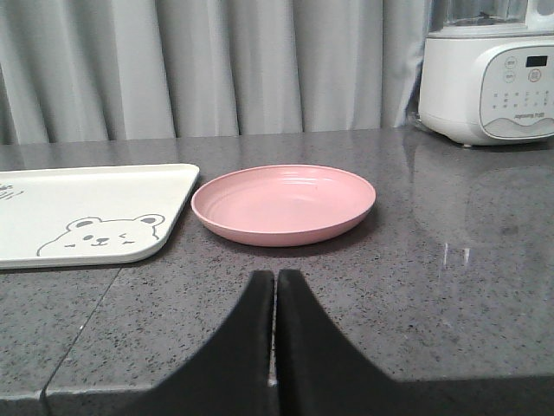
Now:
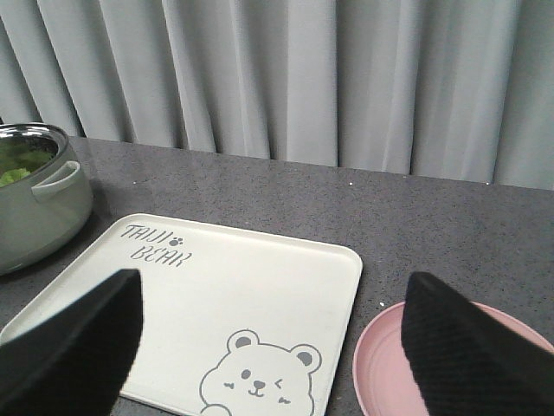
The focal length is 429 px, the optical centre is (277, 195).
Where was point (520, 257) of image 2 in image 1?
[326, 156]
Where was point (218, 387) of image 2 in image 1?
[58, 249]
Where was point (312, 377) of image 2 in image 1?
[156, 227]
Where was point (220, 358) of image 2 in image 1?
[59, 235]
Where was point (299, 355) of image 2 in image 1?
[142, 220]
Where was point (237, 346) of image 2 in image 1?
[78, 226]
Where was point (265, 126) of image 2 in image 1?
[99, 106]
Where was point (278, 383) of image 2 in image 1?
[122, 235]
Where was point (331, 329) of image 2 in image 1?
[172, 202]
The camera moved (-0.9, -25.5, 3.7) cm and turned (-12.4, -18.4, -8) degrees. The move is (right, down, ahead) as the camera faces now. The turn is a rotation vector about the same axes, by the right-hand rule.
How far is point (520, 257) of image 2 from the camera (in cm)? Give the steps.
In image 1: (326, 156)
Lens distortion: small
Without the rotation = (326, 156) rotated by (12.4, 18.4, 8) degrees = (495, 69)
Shift in y = 69 - 257 = -188 px
Pixels from centre = 69 - 195 = -126 px
Depth = (focal length * move down - pixels from centre * move ahead) / shift = (429 * (-25.5) - (-126) * 3.7) / (-188) = (-10939.5 - (-466.2)) / (-188) = -10473.3 / (-188) = 55.7 cm
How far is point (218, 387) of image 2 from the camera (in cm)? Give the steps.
In image 1: (58, 249)
Lens distortion: small
Without the rotation = (58, 249) rotated by (12.4, 18.4, 8) degrees = (213, 136)
Shift in y = 136 - 387 = -251 px
Pixels from centre = 136 - 195 = -59 px
Depth = (focal length * move down - pixels from centre * move ahead) / shift = (429 * (-25.5) - (-59) * 3.7) / (-251) = (-10939.5 - (-218.3)) / (-251) = -10721.2 / (-251) = 42.7 cm
